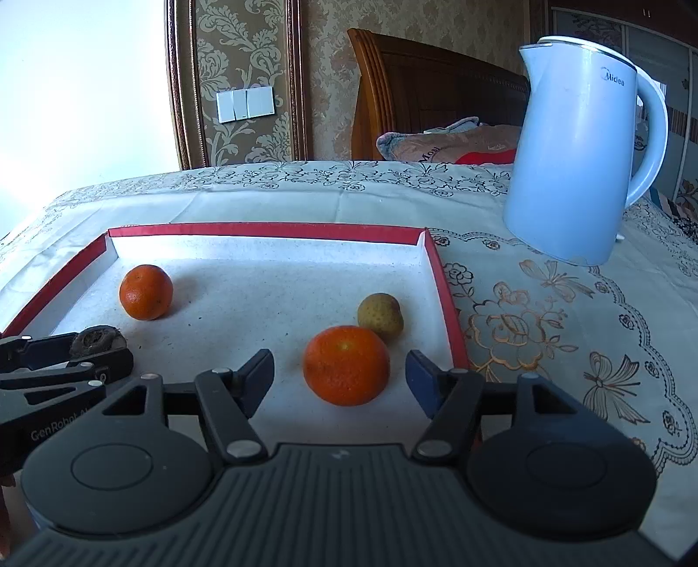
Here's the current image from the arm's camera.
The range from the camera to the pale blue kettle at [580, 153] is 0.232 m.
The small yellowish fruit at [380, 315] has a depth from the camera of 0.186 m.
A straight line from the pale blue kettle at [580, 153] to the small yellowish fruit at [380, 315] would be 0.257 m long.
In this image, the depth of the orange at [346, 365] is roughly 0.149 m.
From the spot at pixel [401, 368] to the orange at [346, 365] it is 0.046 m.
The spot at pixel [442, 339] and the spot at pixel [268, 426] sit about 0.109 m from each other.
